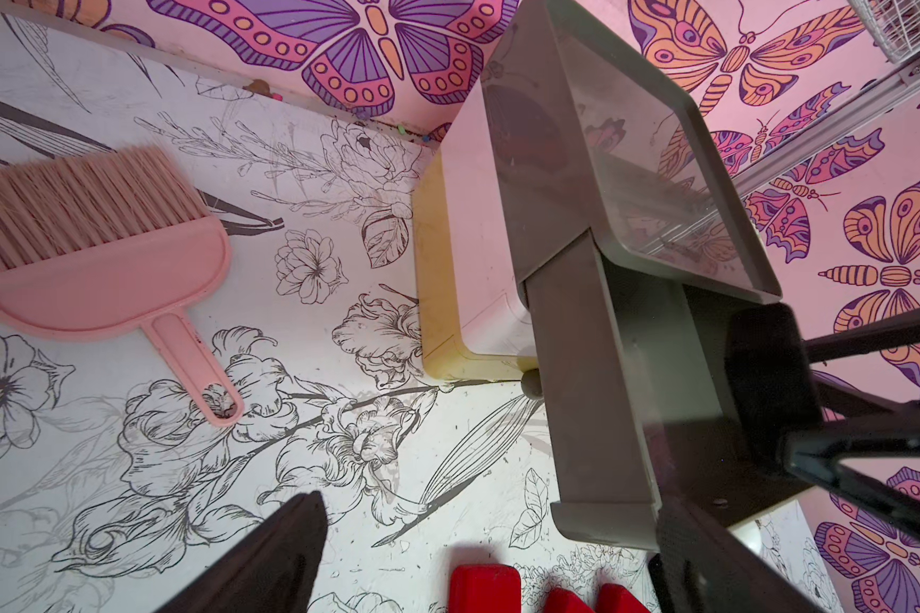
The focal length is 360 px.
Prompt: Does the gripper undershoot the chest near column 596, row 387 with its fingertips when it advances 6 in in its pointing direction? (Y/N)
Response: N.

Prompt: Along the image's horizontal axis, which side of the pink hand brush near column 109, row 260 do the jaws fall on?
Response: Right.

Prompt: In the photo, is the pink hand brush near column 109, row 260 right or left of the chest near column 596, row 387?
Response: Left.

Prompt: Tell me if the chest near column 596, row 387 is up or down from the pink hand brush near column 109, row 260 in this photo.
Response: Down.

